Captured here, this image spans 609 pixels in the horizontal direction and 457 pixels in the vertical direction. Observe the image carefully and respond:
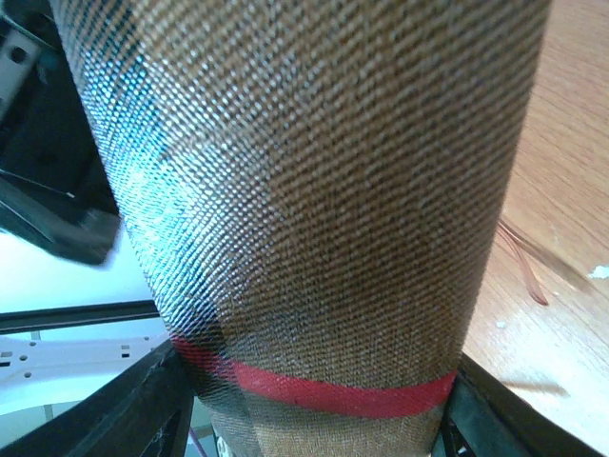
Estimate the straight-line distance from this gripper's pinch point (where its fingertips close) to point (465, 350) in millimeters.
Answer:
215

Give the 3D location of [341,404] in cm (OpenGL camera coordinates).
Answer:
(0.7, -3.6, -7.5)

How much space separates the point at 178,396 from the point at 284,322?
0.04 meters

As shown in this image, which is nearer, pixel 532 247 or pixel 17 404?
pixel 532 247

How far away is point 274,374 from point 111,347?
0.40m

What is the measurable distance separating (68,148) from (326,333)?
150mm

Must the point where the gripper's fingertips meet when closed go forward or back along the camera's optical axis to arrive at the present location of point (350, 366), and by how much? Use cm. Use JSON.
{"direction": "back", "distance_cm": 2.6}

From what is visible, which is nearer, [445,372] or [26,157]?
[445,372]

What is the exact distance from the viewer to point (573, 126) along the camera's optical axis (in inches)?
8.03

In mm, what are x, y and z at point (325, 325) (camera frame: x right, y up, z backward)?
(4, -17, -66)

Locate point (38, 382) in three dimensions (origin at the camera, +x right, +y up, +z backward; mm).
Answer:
(-252, -147, -349)

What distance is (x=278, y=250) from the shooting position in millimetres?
61

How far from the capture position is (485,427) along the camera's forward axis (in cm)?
6.6

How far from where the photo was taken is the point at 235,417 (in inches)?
3.36

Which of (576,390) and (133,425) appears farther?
(576,390)

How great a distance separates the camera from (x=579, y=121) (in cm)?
20.2

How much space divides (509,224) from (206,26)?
0.24 m

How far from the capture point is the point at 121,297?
2.538 ft

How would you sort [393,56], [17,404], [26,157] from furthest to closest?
1. [17,404]
2. [26,157]
3. [393,56]

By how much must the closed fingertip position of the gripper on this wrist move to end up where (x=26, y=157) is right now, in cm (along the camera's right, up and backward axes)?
(-11.6, 6.1, -5.6)

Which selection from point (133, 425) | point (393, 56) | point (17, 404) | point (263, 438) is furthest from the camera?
point (17, 404)

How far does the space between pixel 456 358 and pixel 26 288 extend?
32.73 inches

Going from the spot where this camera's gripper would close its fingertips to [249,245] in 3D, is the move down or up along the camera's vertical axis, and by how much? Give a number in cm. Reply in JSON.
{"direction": "up", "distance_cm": 3.0}

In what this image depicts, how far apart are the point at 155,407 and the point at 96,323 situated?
2.588 ft

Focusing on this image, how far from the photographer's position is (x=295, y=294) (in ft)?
0.21

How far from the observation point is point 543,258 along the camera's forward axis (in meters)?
0.22

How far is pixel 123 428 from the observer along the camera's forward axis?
6.3cm
